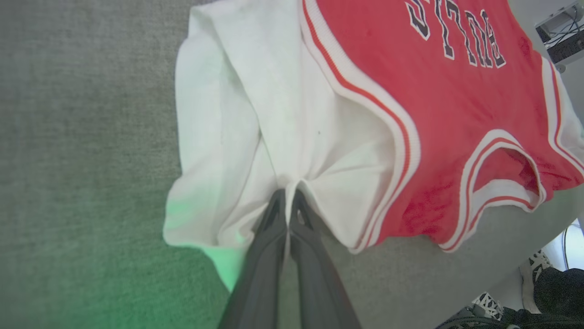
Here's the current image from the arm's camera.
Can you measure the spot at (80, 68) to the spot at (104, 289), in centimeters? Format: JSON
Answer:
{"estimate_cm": 8.9}
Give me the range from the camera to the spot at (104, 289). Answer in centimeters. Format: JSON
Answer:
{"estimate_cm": 8.1}
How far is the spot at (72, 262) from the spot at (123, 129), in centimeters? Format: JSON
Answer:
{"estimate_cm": 5.3}
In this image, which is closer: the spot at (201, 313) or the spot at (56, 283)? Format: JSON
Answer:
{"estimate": "spot at (56, 283)"}
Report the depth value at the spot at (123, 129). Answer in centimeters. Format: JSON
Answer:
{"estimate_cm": 9.1}
